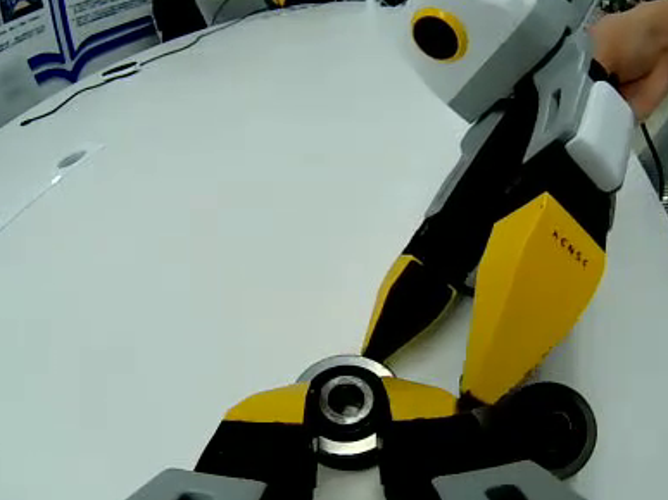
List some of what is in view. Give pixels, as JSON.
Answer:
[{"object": "thin dark cable", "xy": [106, 80]}]

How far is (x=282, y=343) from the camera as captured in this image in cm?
16.5

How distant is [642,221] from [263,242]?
27.6cm

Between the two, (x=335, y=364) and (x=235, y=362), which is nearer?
(x=335, y=364)

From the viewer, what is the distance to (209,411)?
5.53 inches

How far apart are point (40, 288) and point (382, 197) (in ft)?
0.830

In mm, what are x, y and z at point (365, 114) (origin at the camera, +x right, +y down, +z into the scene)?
(31, -136, 350)

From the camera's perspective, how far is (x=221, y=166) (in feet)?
0.957

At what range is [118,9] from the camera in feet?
5.418

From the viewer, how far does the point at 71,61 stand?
5.031 feet

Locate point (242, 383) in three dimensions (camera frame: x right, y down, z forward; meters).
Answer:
(-0.040, 0.060, 0.150)

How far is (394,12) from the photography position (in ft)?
3.266

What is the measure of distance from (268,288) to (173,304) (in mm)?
54

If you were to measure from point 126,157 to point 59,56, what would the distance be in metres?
2.031

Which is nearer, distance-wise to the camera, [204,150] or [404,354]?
[404,354]

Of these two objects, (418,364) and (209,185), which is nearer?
(418,364)

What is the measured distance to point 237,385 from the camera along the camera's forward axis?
15.0 centimetres

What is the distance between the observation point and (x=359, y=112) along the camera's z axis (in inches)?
13.91
